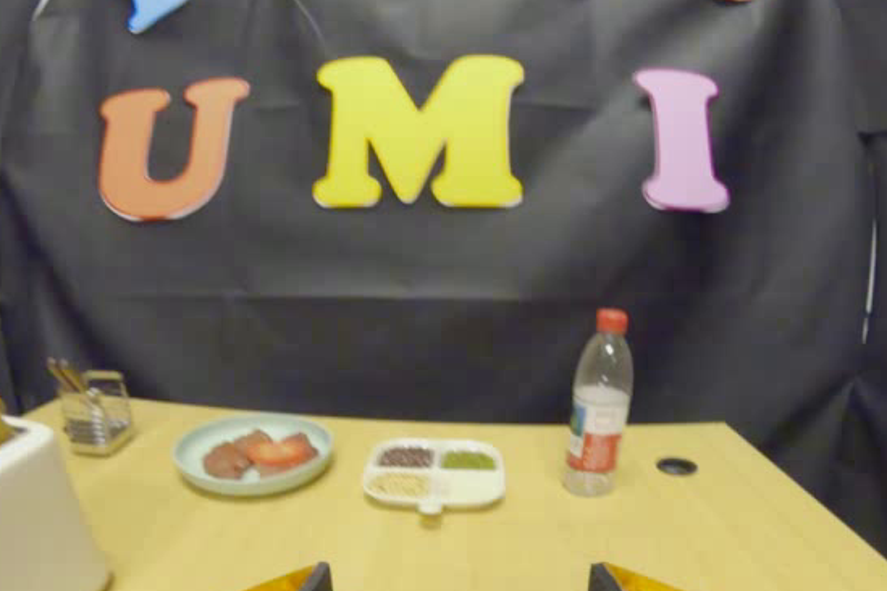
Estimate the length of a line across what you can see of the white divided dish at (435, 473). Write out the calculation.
Physical size ≈ 15.8 cm
Edges: (362, 477), (506, 477)
Size in the image = 506 - 362 = 144 px
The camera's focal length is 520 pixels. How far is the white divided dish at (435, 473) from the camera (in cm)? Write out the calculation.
Depth = focal length * physical size / size in the image = 520 * 15.8 / 144 = 57.1 cm
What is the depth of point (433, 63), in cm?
79.9
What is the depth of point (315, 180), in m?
0.826
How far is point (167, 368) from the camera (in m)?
0.837
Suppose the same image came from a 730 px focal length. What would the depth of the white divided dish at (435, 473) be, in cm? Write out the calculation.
Depth = focal length * physical size / size in the image = 730 * 15.8 / 144 = 80.1 cm
